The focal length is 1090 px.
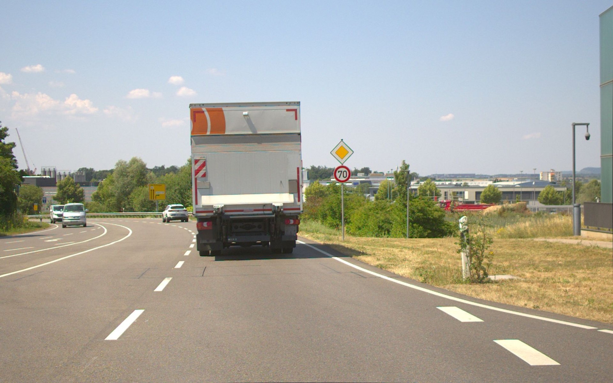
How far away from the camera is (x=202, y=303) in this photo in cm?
1441

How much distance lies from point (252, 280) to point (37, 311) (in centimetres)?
515

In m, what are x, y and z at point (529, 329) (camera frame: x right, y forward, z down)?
(2.36, 11.48, 1.48)

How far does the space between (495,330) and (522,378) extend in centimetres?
280

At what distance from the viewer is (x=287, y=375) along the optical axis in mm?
8659

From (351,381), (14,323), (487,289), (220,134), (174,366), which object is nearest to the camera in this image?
(351,381)

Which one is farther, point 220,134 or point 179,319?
point 220,134

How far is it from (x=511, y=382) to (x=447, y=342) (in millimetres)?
2008

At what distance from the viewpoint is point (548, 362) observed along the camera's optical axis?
30.1 feet

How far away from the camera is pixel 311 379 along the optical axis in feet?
28.2

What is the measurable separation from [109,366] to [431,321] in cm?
413

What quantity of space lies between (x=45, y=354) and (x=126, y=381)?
5.35ft

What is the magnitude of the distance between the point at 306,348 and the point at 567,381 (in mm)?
2597

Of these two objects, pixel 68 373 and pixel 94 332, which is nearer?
pixel 68 373

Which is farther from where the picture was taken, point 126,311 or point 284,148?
point 284,148

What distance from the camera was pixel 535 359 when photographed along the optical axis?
30.9 ft

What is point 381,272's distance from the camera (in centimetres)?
1959

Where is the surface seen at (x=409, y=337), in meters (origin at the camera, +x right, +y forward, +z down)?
(1.05, 10.92, 1.48)

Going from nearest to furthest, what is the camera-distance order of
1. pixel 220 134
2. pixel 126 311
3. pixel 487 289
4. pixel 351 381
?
pixel 351 381 < pixel 126 311 < pixel 487 289 < pixel 220 134

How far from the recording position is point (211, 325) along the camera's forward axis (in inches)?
465

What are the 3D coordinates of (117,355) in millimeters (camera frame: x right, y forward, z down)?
(-1644, 9629, 1468)

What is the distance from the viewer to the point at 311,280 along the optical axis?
17826mm

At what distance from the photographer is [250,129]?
24571mm
